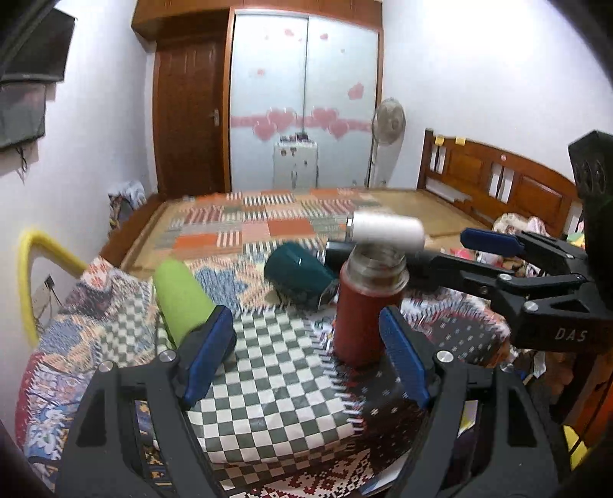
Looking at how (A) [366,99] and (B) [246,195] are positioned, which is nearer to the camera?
(B) [246,195]

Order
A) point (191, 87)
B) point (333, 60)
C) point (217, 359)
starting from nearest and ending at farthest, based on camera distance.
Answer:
point (217, 359) < point (333, 60) < point (191, 87)

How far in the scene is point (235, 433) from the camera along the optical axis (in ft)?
0.501

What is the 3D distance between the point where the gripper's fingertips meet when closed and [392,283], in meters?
0.086

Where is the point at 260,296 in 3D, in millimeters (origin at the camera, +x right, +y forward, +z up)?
(-67, 334, -73)

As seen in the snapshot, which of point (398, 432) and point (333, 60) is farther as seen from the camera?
point (333, 60)

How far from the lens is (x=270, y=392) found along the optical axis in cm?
19.9

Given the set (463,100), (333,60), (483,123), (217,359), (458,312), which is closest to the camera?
(217,359)

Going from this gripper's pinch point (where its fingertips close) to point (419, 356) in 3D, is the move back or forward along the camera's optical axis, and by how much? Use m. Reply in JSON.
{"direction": "back", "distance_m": 0.055}

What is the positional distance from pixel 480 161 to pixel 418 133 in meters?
0.706

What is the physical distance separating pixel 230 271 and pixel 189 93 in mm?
2701

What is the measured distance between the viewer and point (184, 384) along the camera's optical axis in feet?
0.208

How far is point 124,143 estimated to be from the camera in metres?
1.565

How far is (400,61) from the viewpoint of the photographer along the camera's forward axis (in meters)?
1.599

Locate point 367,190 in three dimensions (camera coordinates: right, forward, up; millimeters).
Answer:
(430, 1597, 398)

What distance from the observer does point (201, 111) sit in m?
2.172

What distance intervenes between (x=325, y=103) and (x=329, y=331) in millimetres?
2283

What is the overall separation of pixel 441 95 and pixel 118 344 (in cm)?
213.9

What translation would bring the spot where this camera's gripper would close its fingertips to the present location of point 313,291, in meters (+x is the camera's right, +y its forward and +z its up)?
(0.008, 0.153, -0.020)

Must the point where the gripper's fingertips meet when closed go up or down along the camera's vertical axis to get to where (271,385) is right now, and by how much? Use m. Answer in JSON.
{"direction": "down", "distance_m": 0.105}

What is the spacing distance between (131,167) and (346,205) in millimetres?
2119

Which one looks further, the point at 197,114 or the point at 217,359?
the point at 197,114

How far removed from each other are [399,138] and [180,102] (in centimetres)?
239.0

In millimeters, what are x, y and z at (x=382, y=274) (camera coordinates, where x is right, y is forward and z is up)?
(59, 177, -21)

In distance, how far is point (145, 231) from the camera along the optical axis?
2.962 feet

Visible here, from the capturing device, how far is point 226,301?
1.052 feet

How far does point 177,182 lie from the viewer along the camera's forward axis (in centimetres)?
248.8
